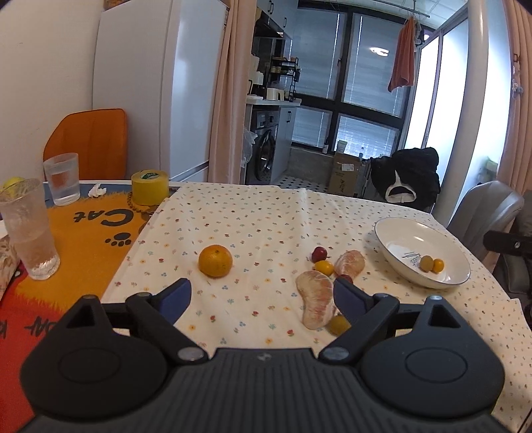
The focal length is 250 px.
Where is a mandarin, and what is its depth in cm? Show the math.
Pixel: (215, 260)
Edges: (198, 260), (232, 262)
Size in the image = √((232 - 198)² + (262 - 260)²) = 34 px
True size ≈ 4.4 cm
Distance = focal length × true size / size in the image = 250 × 4.4 / 34 = 32.4 cm
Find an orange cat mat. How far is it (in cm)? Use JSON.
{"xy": [83, 233], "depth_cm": 34.4}
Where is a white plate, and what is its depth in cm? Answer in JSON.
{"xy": [392, 233], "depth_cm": 43.7}
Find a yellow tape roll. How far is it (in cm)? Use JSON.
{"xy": [149, 187], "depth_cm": 44.1}
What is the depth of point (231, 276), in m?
0.318
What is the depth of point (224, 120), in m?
1.189
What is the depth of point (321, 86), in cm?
254.5
